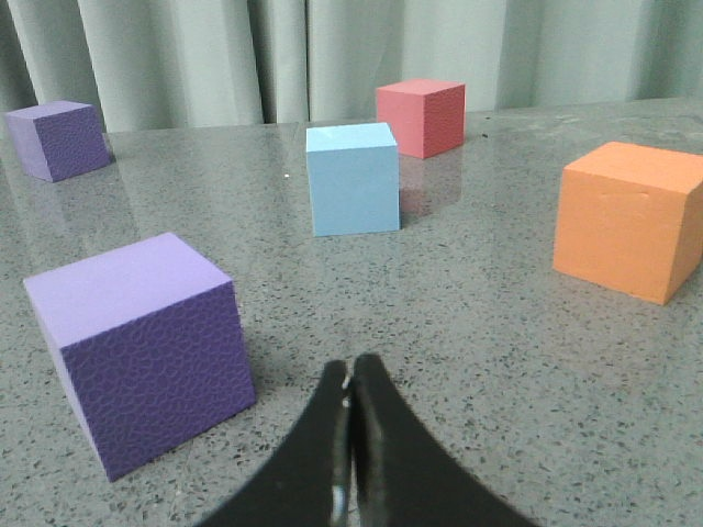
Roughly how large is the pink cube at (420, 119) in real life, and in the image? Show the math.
Actual size ≈ 8.4 cm
Opposite edges: (377, 119), (464, 119)
Size in the image = 464 − 377 = 87 px
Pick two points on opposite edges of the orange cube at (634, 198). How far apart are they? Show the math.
Actual size ≈ 8.3 cm
Opposite edges: (622, 291), (641, 146)
Size in the image = √((641 − 622)² + (291 − 146)²) = 146 px
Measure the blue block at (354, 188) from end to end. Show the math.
Actual size ≈ 7.8 cm
Opposite edges: (350, 126), (358, 232)
Size in the image = √((358 − 350)² + (232 − 126)²) = 106 px
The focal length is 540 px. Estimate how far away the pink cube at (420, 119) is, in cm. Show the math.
Distance = focal length × actual size ÷ size in the image = 540 × 8.4 ÷ 87 = 52.1 cm
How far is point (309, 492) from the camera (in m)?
0.067
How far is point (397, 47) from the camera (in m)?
0.684
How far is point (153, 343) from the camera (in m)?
0.191
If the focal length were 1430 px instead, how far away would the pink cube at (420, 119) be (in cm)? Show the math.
Distance = focal length × actual size ÷ size in the image = 1430 × 8.4 ÷ 87 = 138.1 cm
